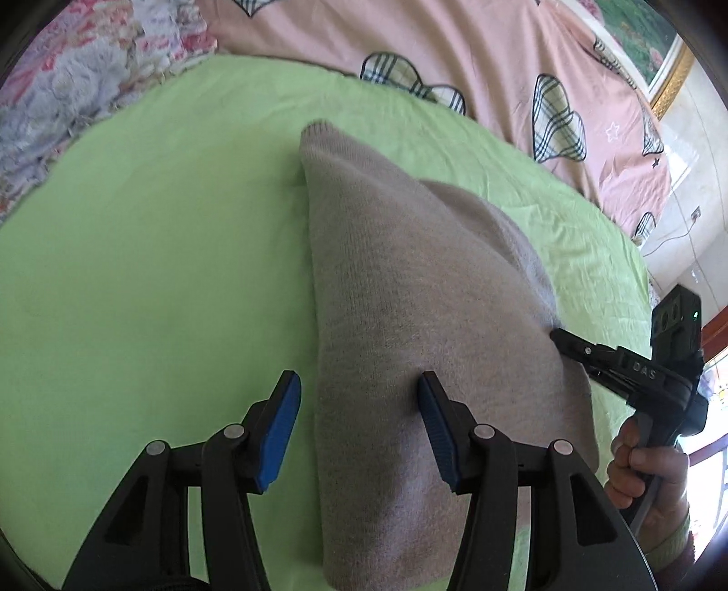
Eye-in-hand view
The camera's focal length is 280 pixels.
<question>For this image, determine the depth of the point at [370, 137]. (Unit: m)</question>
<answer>~0.288 metres</answer>
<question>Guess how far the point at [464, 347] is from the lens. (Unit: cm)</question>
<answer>~13.5 centimetres</answer>
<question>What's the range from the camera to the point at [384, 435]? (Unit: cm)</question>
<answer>~10.8 centimetres</answer>
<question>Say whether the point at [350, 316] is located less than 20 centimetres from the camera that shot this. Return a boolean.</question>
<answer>True</answer>
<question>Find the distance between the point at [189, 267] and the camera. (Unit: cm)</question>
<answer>~15.9 centimetres</answer>
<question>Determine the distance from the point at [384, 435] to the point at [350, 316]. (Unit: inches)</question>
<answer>~2.2 inches</answer>
